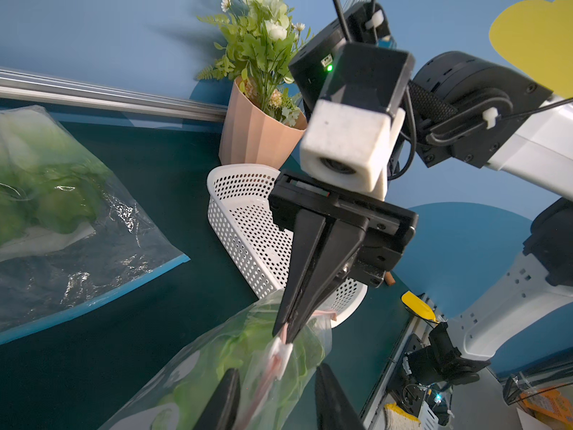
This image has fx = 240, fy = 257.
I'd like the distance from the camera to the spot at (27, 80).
35.8 centimetres
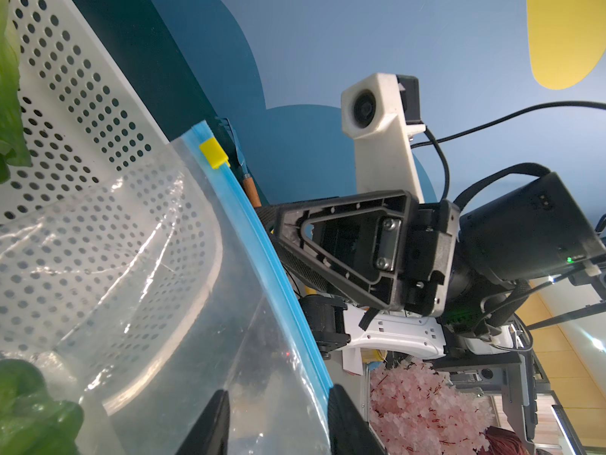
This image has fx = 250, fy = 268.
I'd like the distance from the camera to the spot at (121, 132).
26.2 centimetres
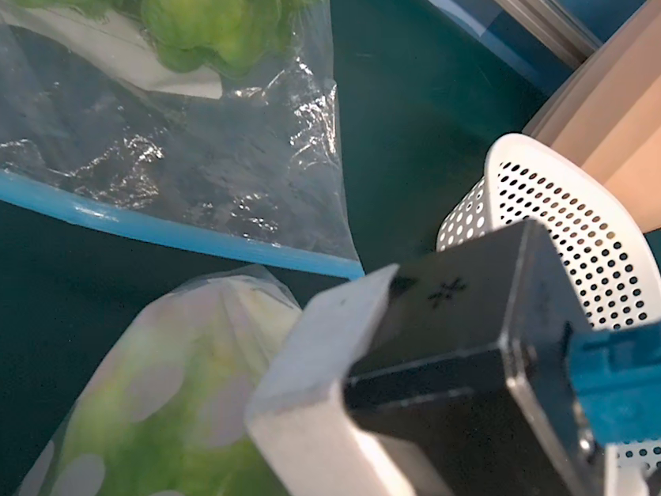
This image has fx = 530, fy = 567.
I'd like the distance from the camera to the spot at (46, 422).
23.8 centimetres
